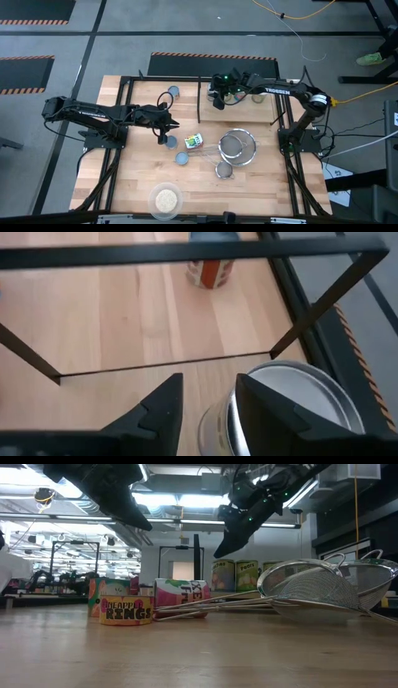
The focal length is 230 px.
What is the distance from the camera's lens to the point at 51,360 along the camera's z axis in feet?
0.81

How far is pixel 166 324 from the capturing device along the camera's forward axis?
0.937ft

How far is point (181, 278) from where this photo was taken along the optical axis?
12.59 inches

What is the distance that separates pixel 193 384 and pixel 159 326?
101 millimetres

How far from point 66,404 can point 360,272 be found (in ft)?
0.74

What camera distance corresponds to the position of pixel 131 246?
0.10 m

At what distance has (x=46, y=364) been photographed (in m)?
0.17

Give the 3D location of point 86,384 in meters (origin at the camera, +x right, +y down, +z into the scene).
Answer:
(-0.099, 0.036, 0.199)

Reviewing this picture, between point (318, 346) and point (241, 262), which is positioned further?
point (241, 262)

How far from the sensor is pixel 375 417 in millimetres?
259

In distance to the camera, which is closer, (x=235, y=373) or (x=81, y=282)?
(x=235, y=373)

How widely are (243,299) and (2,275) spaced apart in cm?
31.2

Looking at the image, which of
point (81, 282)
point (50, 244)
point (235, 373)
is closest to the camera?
point (235, 373)

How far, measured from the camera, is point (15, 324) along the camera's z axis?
0.26 metres

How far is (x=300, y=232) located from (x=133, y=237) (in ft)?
5.29

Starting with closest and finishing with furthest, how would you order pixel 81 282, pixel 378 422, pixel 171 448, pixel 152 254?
1. pixel 171 448
2. pixel 152 254
3. pixel 378 422
4. pixel 81 282

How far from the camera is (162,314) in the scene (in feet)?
0.95

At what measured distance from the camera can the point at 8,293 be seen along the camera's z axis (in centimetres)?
27.5

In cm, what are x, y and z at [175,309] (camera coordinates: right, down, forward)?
(-3.0, -4.4, 29.7)

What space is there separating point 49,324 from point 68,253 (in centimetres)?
21.6

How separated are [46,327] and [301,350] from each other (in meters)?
0.31

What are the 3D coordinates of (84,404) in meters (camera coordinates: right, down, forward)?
(-0.097, 0.051, 0.191)

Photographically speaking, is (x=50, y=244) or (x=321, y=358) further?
(x=50, y=244)
